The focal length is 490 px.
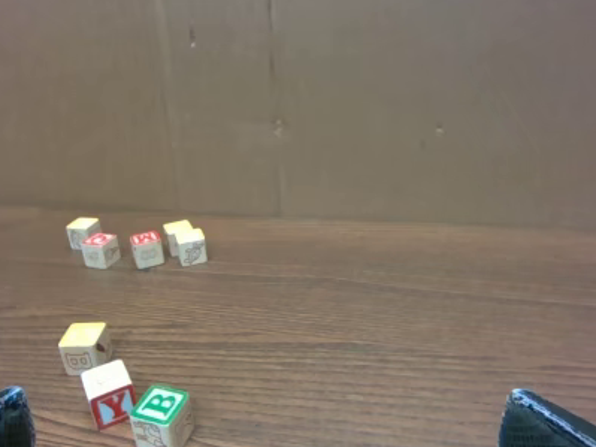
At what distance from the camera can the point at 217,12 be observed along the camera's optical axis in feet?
1.855

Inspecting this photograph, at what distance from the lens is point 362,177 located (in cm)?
60.9

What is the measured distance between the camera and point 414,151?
584mm

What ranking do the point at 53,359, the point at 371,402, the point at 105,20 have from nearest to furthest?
the point at 371,402 < the point at 53,359 < the point at 105,20

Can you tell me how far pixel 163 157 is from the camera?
2.155 ft

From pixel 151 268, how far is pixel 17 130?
1.145 feet

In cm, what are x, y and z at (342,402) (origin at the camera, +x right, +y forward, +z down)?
(3.2, 34.6, 12.8)

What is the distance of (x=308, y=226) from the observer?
628mm

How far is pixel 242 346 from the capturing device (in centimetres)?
40.7

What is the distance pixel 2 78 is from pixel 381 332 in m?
0.624

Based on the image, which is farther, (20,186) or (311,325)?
(20,186)

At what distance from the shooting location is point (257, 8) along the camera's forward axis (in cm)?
55.5

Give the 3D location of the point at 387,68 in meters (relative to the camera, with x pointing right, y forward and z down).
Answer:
(0.099, 0.553, -0.173)

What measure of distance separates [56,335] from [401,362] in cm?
30.5

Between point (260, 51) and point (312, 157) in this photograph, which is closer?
point (260, 51)

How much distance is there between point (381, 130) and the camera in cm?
58.2

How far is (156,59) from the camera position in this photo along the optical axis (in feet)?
1.977

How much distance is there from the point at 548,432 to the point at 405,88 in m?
0.518

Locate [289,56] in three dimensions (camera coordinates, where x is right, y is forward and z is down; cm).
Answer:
(-1.1, 56.9, -19.4)

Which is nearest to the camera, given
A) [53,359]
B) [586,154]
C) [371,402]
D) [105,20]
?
[371,402]

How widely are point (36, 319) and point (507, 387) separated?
41.6 centimetres

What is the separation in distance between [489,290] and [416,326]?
0.096m

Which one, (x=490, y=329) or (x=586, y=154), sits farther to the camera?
(x=586, y=154)
